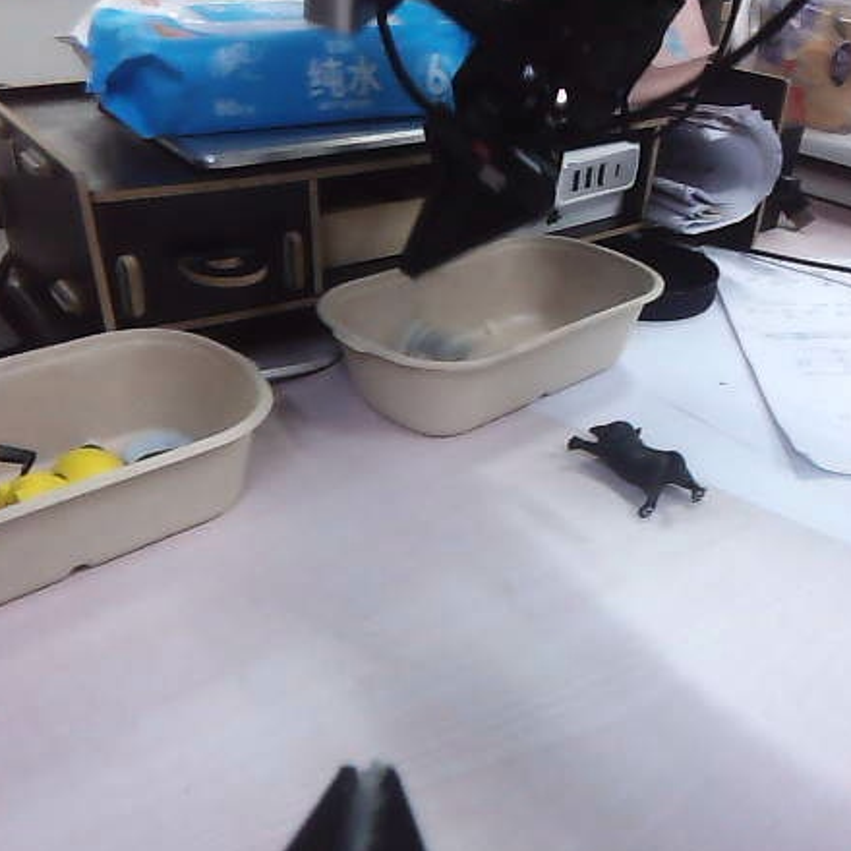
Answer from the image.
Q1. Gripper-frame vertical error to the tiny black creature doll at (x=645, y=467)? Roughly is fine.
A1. You'd move 5 inches down.

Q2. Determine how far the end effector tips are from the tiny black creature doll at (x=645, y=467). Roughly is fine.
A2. 12 inches, roughly.

